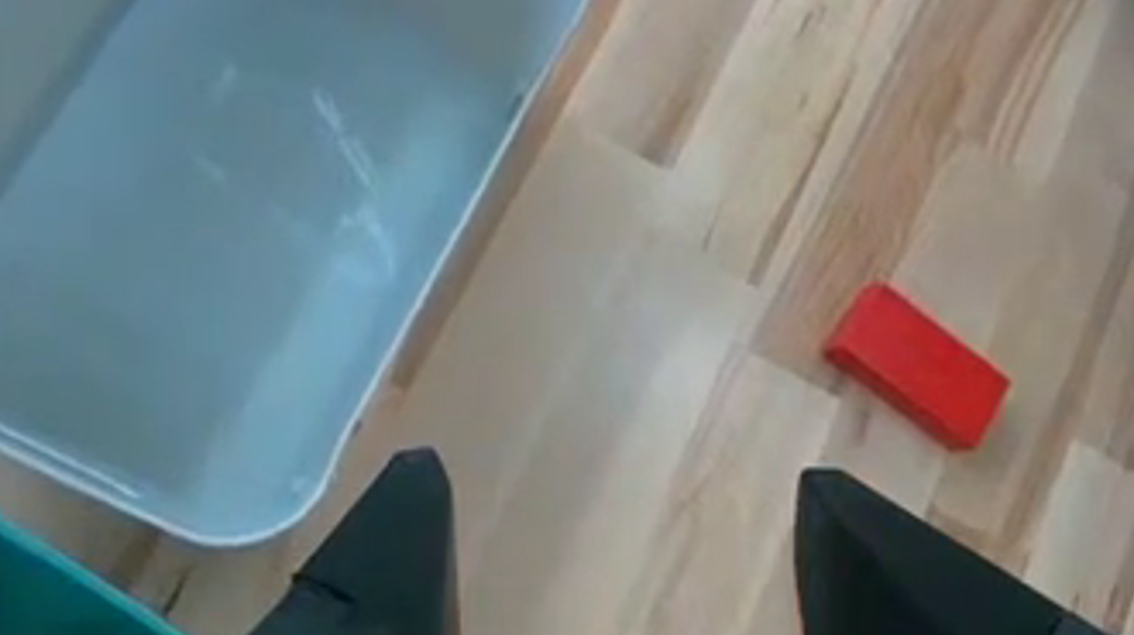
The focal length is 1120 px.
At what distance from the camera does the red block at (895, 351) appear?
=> 15.1 inches
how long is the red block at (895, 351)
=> 2.5 inches
